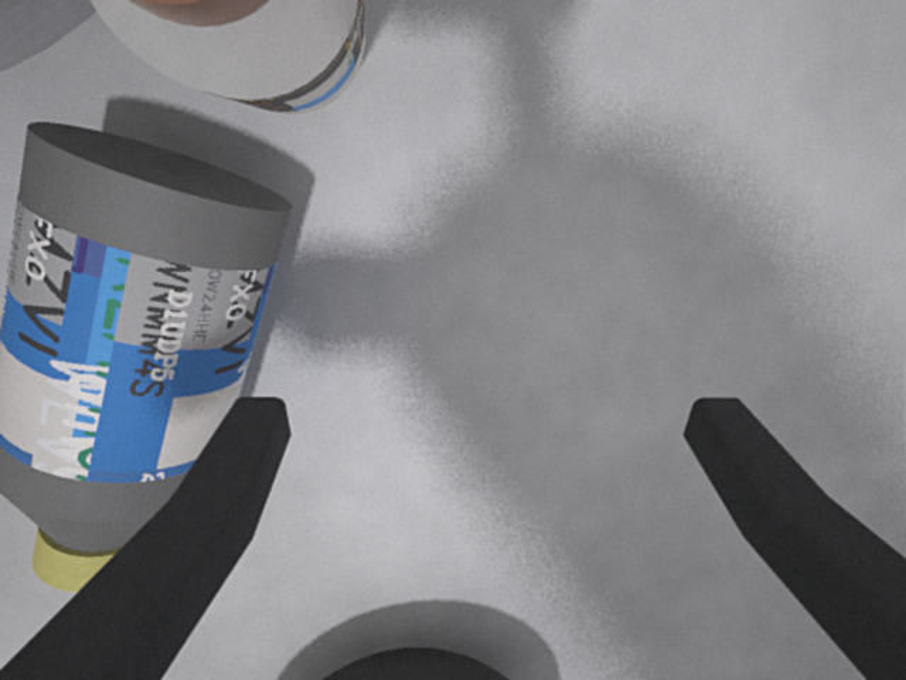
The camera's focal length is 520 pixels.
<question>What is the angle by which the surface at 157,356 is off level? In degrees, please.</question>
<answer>24</answer>
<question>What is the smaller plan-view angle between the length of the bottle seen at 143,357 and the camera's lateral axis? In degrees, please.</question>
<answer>69</answer>
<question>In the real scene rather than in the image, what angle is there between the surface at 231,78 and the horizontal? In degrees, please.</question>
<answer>63</answer>
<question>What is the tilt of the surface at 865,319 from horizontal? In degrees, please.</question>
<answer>0</answer>
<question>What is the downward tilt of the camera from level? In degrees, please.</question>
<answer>68</answer>
